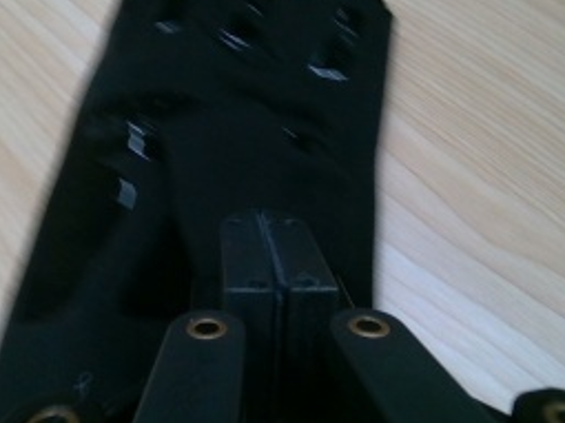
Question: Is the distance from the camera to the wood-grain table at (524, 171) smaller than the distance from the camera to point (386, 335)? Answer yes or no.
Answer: No.

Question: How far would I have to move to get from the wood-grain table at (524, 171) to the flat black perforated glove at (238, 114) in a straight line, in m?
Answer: 0.091

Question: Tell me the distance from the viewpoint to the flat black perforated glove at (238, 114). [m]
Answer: 0.155

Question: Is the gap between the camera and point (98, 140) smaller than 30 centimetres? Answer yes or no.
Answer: Yes.

